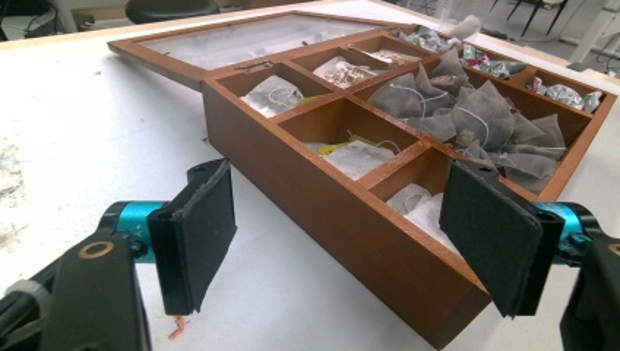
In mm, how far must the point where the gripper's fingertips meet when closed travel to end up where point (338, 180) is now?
30

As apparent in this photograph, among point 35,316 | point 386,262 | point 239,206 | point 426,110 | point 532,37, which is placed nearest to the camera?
point 35,316

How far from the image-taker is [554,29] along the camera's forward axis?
115.60 inches

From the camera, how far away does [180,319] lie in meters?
0.141

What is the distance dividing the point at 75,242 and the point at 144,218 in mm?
122

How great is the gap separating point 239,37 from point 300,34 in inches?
3.26

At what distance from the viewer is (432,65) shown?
26.7cm

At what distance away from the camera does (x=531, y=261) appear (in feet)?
0.203

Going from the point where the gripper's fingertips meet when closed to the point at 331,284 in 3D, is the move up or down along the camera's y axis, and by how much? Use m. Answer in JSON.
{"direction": "down", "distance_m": 0.048}

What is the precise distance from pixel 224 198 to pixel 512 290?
7.3 centimetres

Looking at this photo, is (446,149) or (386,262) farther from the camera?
(446,149)

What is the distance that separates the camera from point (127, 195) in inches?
7.57

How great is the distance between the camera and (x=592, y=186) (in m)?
0.247

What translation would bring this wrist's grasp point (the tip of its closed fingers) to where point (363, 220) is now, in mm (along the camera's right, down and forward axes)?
(14, 12, 27)

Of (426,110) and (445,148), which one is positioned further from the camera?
(426,110)

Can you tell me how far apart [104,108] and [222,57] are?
0.142m

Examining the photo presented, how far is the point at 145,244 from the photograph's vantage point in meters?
0.077

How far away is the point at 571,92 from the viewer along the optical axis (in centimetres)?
24.3

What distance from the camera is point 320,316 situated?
5.85 inches

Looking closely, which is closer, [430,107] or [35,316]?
[35,316]

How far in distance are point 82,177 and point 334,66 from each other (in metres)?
0.198

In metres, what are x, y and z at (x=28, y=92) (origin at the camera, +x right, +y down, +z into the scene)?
(-0.237, -0.070, 0.265)

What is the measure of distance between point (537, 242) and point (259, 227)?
145 mm

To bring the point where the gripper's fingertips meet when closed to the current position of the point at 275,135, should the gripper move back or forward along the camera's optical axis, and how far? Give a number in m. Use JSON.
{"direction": "forward", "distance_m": 0.051}

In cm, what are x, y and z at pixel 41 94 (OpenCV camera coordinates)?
(-22.6, -6.9, 26.5)

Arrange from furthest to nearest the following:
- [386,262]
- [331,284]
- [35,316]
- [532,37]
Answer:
[532,37], [331,284], [386,262], [35,316]

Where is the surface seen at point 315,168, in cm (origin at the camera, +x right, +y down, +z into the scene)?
(0.2, -0.3, 15.1)
